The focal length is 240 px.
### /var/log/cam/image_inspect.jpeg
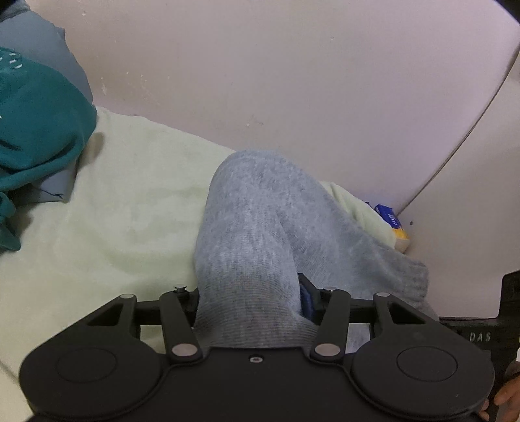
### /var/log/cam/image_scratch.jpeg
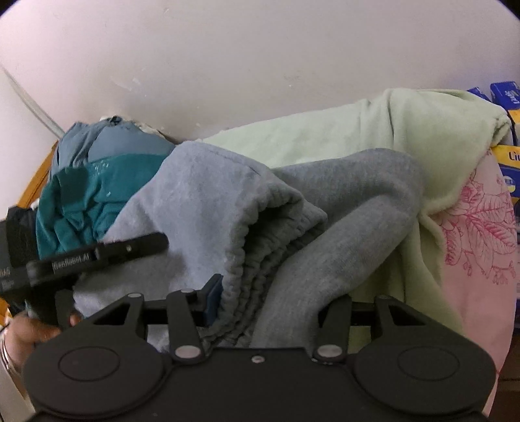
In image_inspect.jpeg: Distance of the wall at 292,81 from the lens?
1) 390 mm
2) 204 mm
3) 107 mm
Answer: 1) 390 mm
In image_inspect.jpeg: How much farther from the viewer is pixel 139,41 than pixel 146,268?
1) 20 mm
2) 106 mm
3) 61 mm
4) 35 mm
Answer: 2) 106 mm
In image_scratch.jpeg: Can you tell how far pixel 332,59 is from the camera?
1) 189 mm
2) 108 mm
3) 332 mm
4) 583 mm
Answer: 3) 332 mm
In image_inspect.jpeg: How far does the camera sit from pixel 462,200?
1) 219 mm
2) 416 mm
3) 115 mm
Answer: 2) 416 mm
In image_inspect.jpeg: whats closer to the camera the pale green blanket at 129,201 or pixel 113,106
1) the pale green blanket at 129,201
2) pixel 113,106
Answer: 1) the pale green blanket at 129,201
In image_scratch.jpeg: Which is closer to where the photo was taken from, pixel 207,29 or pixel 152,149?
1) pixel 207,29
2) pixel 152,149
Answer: 1) pixel 207,29
